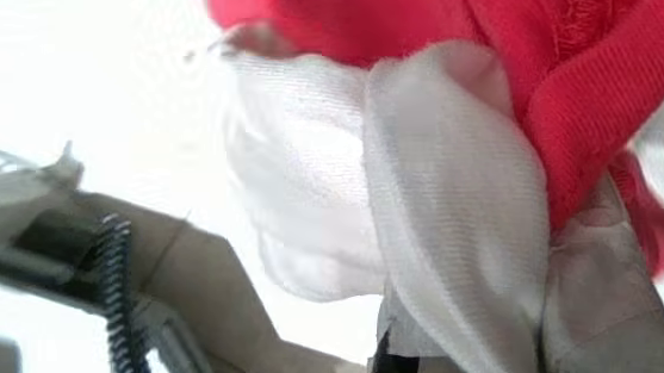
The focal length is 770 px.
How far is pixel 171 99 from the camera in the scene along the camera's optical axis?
783 millimetres

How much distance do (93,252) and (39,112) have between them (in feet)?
0.76

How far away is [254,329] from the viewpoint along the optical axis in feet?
2.64

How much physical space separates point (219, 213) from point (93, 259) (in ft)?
0.65

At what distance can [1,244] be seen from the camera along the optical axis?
586mm

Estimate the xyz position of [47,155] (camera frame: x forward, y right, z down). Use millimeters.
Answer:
(794, -273, -30)

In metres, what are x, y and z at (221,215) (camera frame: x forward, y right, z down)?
(0.789, -0.107, 0.028)

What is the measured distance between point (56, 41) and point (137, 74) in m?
0.08

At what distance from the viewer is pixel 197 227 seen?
31.30 inches

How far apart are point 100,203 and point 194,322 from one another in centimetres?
15.0

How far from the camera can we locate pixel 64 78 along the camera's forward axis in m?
0.79

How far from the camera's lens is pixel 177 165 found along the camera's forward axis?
78.9 cm

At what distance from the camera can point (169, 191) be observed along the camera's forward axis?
79.2cm

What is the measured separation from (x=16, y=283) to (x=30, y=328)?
0.102 feet

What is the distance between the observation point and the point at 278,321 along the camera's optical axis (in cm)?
79.8

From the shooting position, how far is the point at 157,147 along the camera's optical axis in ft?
2.59

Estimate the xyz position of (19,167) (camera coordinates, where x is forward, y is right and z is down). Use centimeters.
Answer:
(79.7, -30.0, -1.9)
